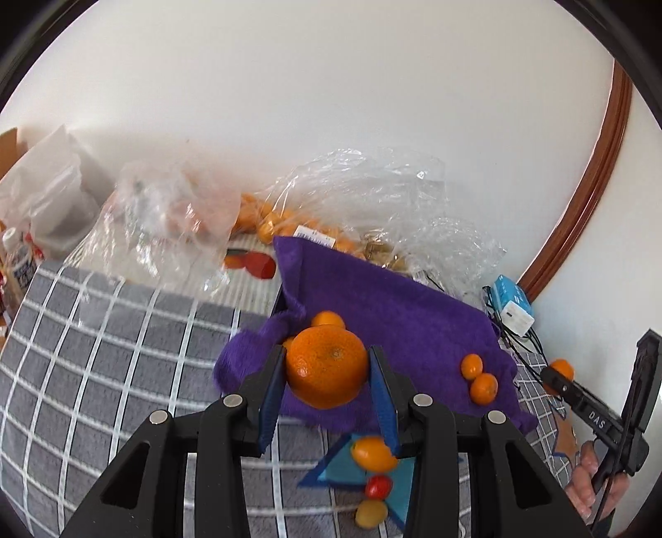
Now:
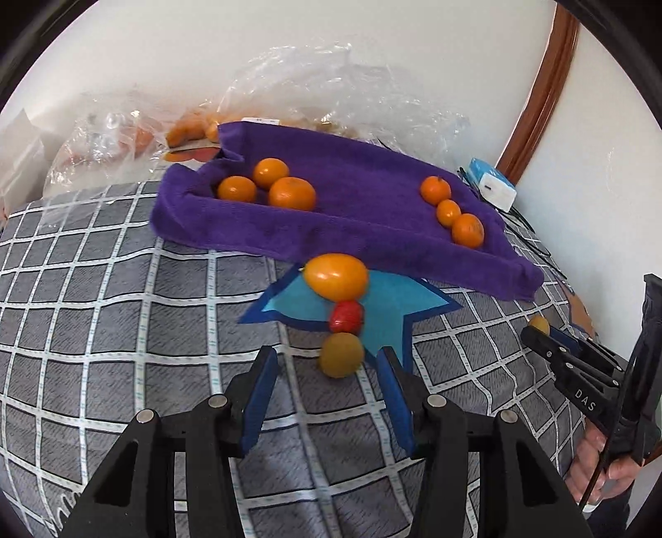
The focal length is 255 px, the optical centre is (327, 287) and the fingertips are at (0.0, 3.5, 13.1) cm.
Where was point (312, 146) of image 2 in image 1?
[363, 279]
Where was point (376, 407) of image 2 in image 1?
out of view
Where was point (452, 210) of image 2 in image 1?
[475, 365]
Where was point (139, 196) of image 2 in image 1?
[192, 322]
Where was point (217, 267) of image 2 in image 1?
[279, 434]
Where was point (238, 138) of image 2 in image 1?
[296, 269]
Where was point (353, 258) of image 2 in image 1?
[386, 446]
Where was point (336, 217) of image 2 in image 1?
[378, 404]
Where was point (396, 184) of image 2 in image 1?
[431, 327]
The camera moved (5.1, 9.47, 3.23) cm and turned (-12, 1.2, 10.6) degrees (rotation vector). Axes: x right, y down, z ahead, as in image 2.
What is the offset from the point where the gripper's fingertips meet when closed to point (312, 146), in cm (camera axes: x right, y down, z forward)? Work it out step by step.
Same point in image 1: (363, 279)
Lens distortion: too large to triangulate
Depth by eye ~ 29.2 cm
Right of the camera ~ -1.9 cm
Down from the camera ~ -18.1 cm
From the fingertips = (right, down, depth) - fingertips = (-1.9, -18.1, 29.2) - (0.0, 3.5, 13.1) = (-1.9, -21.6, 16.1) cm
Would the fingertips close on that exact spot? no
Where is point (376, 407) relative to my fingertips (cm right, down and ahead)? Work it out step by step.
Same point in image 1: out of view, so can't triangulate
Depth by eye ~ 12.7 cm
Right of the camera ~ 2.7 cm
Down from the camera ~ 6.5 cm
From the fingertips = (right, down, depth) - fingertips = (2.7, 6.5, 12.7) - (0.0, 3.5, 13.1) = (2.7, 3.0, -0.4) cm
Would the fingertips close on that exact spot? no
